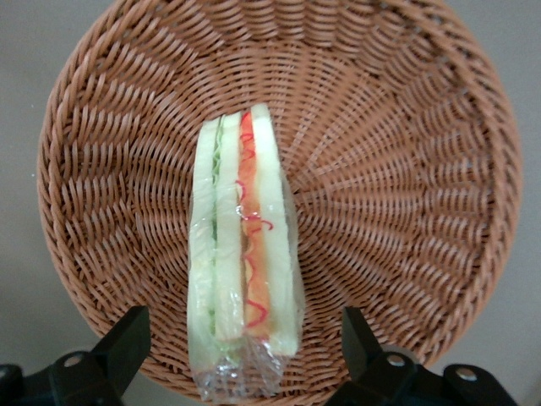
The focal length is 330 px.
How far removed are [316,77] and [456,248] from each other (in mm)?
147

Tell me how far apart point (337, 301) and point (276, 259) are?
0.123 meters

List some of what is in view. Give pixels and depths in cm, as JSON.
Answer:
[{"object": "basket", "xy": [406, 194], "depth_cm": 23.4}, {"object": "sandwich", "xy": [245, 245], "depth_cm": 15.9}]

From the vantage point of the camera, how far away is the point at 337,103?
0.223 meters

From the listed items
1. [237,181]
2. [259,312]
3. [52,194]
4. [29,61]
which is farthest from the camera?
[29,61]

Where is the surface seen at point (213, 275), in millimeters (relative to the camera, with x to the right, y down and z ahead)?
(-28, 32, 153)

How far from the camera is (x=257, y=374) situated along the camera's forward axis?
146 millimetres

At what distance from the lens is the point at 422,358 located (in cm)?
21.3

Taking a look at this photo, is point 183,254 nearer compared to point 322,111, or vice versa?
point 322,111

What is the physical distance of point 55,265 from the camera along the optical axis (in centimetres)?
21.6

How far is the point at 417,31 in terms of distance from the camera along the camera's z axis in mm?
180

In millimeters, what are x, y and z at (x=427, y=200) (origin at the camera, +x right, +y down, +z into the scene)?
(110, -5, 232)

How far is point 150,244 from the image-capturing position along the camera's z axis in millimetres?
253

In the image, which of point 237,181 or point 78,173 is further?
point 78,173

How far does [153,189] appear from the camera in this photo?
0.245 metres

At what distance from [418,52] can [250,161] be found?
11.6 cm

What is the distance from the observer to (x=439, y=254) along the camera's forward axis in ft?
0.731

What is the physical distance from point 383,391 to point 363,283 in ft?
0.542
